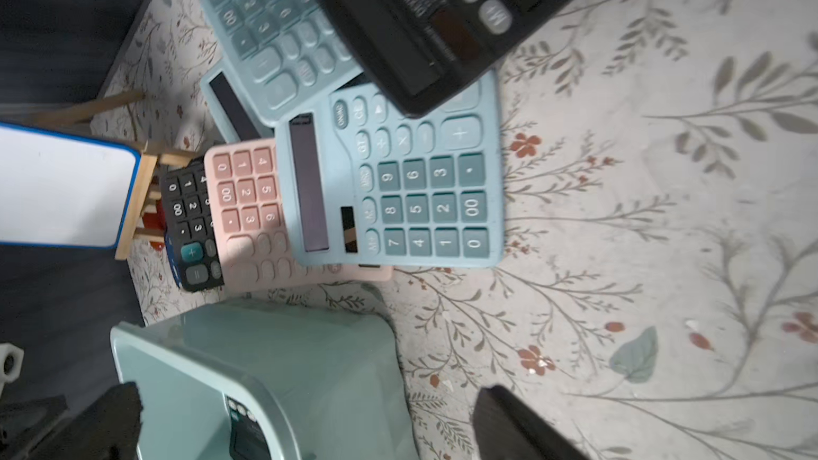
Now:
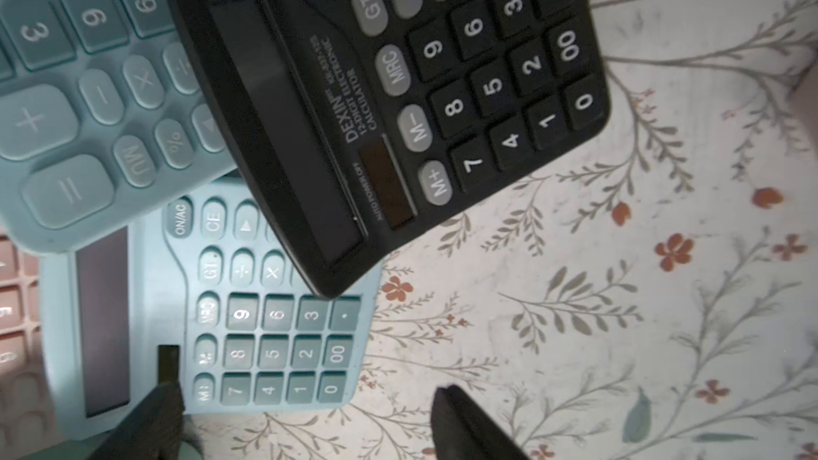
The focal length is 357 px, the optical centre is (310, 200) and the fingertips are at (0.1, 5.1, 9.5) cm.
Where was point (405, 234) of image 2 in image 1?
[477, 64]
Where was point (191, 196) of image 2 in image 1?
[344, 98]
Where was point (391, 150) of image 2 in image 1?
[453, 8]
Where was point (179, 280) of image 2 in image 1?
[346, 158]
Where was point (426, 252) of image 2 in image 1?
[544, 100]
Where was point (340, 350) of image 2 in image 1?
[474, 203]
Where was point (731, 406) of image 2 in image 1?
out of view
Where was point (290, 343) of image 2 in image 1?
[430, 201]
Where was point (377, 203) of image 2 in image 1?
[448, 48]
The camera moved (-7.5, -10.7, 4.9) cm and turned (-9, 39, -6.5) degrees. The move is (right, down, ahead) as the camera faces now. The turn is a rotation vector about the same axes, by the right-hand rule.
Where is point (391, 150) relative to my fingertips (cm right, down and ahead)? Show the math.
Same point in image 1: (453, 8)
Lens distortion: small, but non-square pixels can throw off triangulation
Depth: about 13.6 cm
Right of the camera = (x - centre x) * depth / focal length = (391 - 310) * 13.6 / 357 = 3.1 cm
Down from the camera = (y - centre y) * depth / focal length = (150 - 200) * 13.6 / 357 = -1.9 cm
From the fingertips = (right, down, depth) - fingertips = (3.1, -1.9, 13.6) - (0.1, 5.1, 9.5) = (3.0, -7.0, 4.1) cm
Between the fingers? no
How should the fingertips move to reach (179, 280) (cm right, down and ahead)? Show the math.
Same point in image 1: (346, 158)
Lens distortion: small
Corrected for the turn = (346, 158) rotated by (9, -39, 6.5) degrees = (83, 73)
Shift in y = 73 - 280 = -207 px
Pixels from centre = 73 - 200 = -127 px
Depth = (focal length * move down - pixels from centre * move ahead) / shift = (357 * (-10.7) - (-127) * 4.9) / (-207) = (-3819.9 - (-622.3)) / (-207) = -3197.6 / (-207) = 15.4 cm
Right of the camera: about -5.7 cm
Down from the camera: about 3.3 cm
From the fingertips = (right, down, depth) - fingertips = (-5.7, 3.3, 15.4) - (0.1, 5.1, 9.5) = (-5.8, -1.8, 5.9) cm
Between the fingers? no
